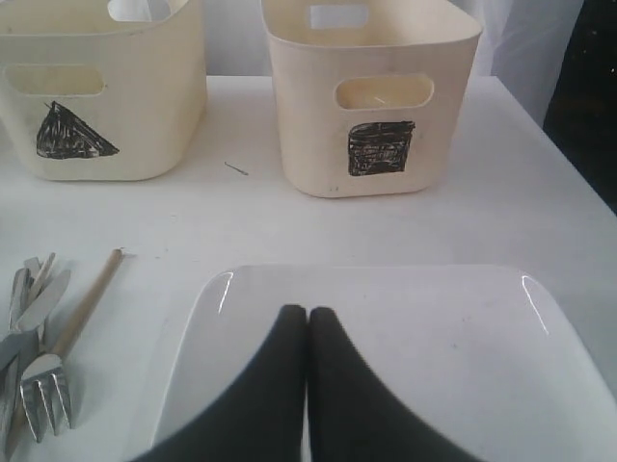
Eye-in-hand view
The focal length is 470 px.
Query: What's the as-the-crow-flies distance from the spot at pixel (368,128) to the spot at pixel (362,273) (centimetres)?
Result: 12.7
Query: How far off is the spot at pixel (436,375) from whoever took this picture (centimetres)?
Result: 30.1
Query: What distance is the spot at pixel (368,128) from the camera at (centimetres)?
Result: 41.0
Query: What's the camera depth reading for the spot at pixel (452,401) (centimetres)?
Result: 28.6
Query: Find the depth of the spot at pixel (83,325). I need it in centimetres.
Result: 34.0
Query: What's the distance from my viewpoint to the spot at pixel (405,164) (centimetres)?
Result: 44.2
